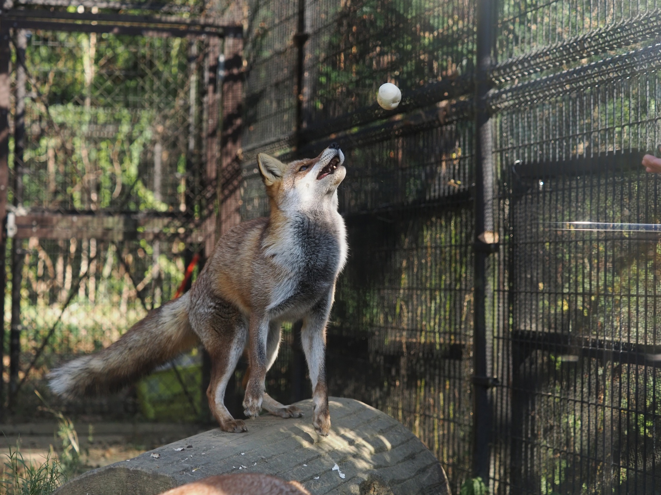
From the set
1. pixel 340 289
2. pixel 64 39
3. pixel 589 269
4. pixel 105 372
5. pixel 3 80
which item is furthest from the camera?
pixel 64 39

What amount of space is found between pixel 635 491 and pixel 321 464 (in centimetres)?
150

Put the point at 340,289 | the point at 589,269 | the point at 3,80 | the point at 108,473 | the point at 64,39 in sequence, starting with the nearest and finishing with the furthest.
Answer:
the point at 108,473, the point at 589,269, the point at 340,289, the point at 3,80, the point at 64,39

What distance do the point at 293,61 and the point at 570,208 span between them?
372 cm

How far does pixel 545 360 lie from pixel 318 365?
50.6 inches

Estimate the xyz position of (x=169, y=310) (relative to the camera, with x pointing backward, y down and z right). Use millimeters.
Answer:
(-4293, 422, -1083)

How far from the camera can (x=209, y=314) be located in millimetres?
3936

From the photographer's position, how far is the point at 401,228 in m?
4.73

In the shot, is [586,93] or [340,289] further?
[340,289]

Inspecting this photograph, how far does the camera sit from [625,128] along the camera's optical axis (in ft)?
10.3

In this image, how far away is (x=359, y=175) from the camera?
522cm

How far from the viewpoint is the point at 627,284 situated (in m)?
3.14

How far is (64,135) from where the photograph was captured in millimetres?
10211

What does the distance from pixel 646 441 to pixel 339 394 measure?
2.79 metres

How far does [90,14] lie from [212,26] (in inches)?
48.5

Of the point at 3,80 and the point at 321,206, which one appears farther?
the point at 3,80

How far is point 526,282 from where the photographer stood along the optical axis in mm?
3746

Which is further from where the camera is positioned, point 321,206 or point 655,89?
point 321,206

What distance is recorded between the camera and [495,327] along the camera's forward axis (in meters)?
3.97

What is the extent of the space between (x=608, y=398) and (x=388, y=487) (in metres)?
1.20

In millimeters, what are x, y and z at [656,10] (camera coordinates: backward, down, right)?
(-2922, -1085, 1491)

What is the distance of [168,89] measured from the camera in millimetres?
8141

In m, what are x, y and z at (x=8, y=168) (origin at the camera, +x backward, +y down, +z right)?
(-6.64, -0.83, -3.35)
